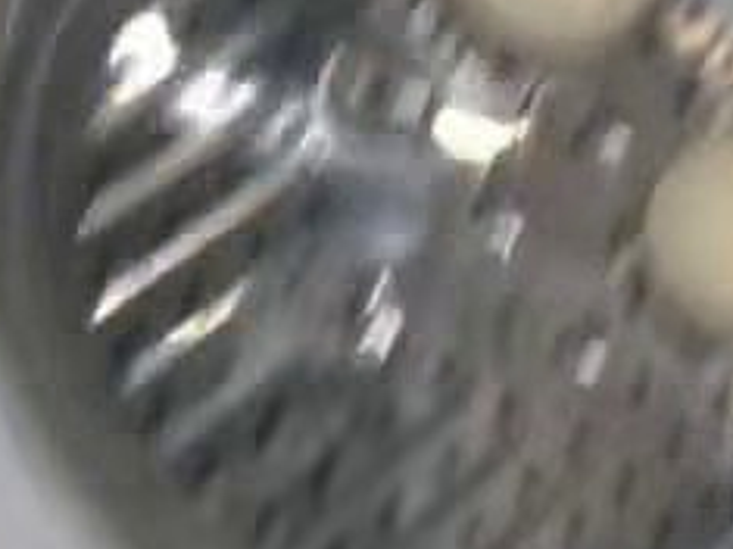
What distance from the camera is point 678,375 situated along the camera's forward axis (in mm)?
347

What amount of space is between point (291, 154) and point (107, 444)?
0.11 metres

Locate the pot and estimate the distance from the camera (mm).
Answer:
(488,223), 345 mm

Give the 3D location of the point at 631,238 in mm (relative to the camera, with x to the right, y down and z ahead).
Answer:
(92, -12, 352)

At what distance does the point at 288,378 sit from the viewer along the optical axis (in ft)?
1.07

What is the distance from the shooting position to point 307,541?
1.036 feet

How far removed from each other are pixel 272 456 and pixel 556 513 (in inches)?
3.73

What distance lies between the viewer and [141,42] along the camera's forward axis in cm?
34.1

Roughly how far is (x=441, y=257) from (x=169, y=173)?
0.09m

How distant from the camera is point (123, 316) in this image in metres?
0.32

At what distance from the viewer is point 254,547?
31.2cm

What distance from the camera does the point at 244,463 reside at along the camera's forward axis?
1.042 ft

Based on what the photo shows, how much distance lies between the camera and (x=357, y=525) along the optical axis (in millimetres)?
319

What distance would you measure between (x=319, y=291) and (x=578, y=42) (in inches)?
4.66

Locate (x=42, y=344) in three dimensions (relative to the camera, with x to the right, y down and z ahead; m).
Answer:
(-0.093, 0.021, 0.307)
